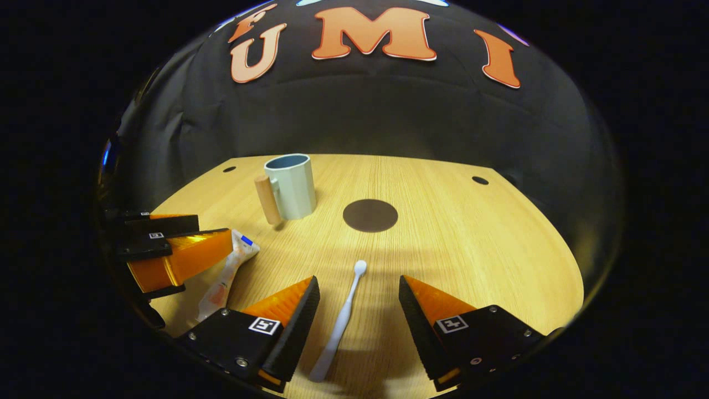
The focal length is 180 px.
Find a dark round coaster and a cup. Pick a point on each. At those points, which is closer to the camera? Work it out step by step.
Dark round coaster: pixel (370, 215), depth ≈ 26.2 cm
Cup: pixel (292, 185), depth ≈ 22.7 cm
Comparison: 22.7 < 26.2
Closer to the camera: cup
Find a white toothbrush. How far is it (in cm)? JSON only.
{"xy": [339, 323], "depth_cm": 12.1}
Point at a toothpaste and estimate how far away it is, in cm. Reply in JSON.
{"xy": [226, 274], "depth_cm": 13.1}
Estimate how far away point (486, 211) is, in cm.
26.0
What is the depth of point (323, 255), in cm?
19.9
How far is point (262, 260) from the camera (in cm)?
18.8
